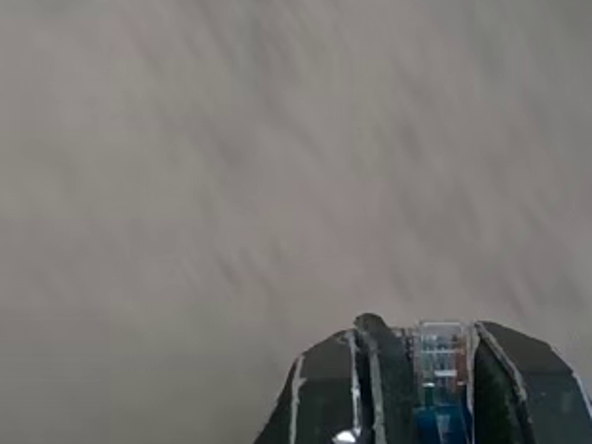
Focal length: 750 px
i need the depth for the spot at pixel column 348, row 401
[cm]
7.3 cm

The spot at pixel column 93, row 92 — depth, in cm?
13.3 cm

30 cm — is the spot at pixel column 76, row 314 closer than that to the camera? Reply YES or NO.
YES

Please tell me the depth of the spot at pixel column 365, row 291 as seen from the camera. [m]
0.121 m

